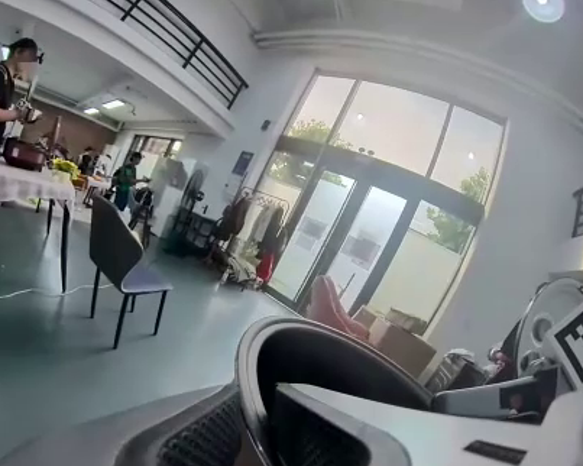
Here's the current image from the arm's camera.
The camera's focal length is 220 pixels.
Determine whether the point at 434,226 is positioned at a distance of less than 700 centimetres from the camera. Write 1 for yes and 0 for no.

1

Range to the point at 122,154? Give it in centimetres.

Close to 506.6 centimetres.

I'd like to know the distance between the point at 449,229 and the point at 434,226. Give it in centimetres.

roughly 20.9 centimetres

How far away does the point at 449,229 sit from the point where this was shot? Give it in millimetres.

The camera is 2864 millimetres from the point at 449,229.

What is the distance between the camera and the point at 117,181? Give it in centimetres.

Around 342.2 centimetres.

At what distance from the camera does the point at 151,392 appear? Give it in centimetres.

Its depth is about 75.3 centimetres.

